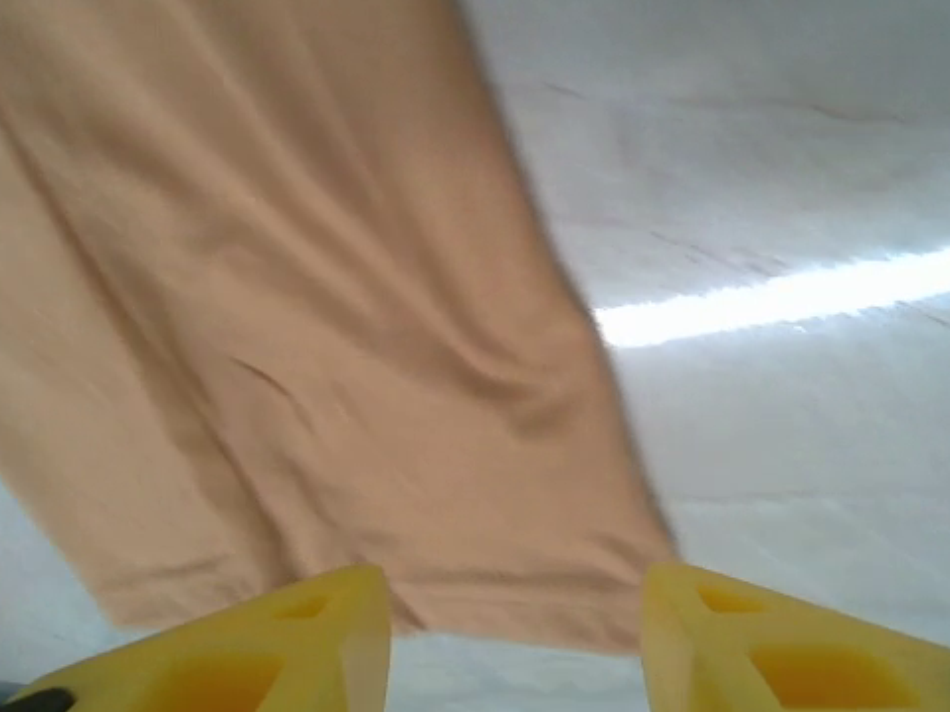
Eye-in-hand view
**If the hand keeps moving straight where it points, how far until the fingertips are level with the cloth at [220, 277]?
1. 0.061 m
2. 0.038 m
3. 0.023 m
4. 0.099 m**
4

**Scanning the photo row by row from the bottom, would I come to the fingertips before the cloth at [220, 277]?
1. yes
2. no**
1

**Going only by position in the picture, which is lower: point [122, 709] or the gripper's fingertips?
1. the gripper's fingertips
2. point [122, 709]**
2

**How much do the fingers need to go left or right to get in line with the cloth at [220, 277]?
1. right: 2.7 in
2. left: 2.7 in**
2

